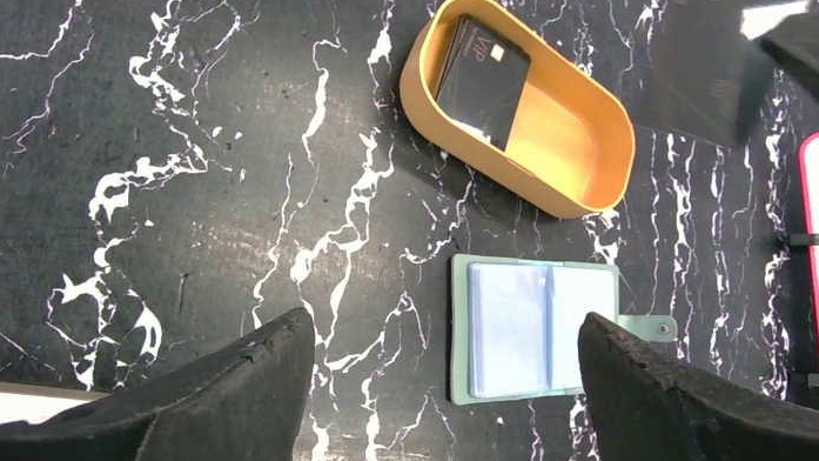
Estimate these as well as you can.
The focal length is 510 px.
Measured sideways from the fingers, the position of the tan tray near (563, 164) is 9.3 cm right.
In the left-right direction, the black credit card near (488, 66) is displaced from the claw by 2.8 cm right.
Depth-wise, along the approach, the tan tray lies in front of the fingers by 24.6 cm.
In the pointing direction, the distance still to close between the jaws and the black credit card near (488, 66) is 25.5 cm.
